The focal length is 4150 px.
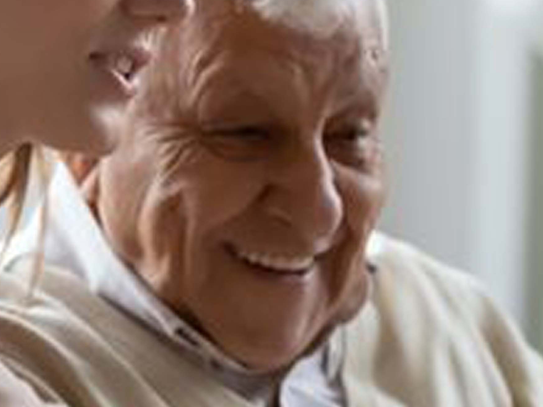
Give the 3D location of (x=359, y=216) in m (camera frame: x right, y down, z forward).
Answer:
(0.05, 0.01, 2.47)

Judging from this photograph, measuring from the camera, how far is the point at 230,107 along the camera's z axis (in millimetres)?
2397

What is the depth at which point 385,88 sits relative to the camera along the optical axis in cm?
248

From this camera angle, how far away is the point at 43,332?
239 cm

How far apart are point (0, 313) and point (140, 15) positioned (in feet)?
1.29

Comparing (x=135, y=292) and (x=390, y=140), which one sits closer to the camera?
(x=135, y=292)

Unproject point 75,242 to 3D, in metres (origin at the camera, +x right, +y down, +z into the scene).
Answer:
(-0.12, 0.02, 2.49)

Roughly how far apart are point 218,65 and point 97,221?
0.16m

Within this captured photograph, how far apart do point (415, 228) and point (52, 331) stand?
3.04 metres

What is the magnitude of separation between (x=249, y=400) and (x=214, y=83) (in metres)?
0.20

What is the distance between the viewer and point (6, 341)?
2.36 meters

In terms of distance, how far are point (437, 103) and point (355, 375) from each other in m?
2.91

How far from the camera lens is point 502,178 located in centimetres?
555

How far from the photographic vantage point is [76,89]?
2.01 meters

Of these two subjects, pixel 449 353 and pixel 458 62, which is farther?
pixel 458 62

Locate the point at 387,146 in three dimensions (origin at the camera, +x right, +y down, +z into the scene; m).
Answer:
(0.15, -0.07, 5.36)

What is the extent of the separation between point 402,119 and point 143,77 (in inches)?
118

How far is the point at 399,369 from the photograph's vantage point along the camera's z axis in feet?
8.48

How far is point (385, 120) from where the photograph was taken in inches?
210

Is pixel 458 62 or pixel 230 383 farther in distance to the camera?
pixel 458 62

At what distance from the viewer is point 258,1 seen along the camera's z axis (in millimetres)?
2383
